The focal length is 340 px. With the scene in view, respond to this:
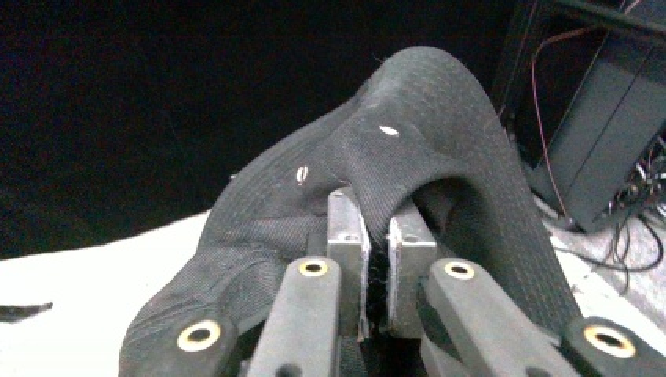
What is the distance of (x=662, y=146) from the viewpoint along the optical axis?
3.778 ft

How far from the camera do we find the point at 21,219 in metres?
0.97

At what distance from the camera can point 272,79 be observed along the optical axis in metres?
1.00

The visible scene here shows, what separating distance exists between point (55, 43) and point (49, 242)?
636mm

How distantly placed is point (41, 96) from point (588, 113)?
154.4cm

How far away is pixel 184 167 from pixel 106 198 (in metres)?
0.25

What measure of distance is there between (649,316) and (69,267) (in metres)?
1.88

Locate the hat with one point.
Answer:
(409, 148)

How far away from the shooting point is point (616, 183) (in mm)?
1101

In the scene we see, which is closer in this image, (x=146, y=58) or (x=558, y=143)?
(x=146, y=58)

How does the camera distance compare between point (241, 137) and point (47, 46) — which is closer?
point (47, 46)

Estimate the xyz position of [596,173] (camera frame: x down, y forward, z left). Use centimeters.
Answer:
(-5.0, 114.4, -89.0)

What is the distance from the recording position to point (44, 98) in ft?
2.63

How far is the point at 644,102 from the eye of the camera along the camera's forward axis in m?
0.96

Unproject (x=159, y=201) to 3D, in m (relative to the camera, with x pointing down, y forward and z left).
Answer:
(0.044, 1.112, 0.565)

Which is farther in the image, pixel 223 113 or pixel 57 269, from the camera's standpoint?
pixel 57 269

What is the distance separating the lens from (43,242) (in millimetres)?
1045

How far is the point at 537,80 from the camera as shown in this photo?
119.3 cm
